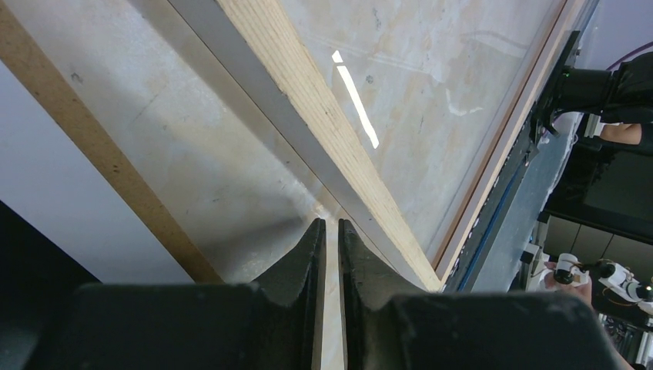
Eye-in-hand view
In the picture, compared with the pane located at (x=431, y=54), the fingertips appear lower.
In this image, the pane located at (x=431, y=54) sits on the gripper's right.
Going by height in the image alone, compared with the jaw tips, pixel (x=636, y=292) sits lower.
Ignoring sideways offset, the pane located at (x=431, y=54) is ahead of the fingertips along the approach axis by 0.107 m.
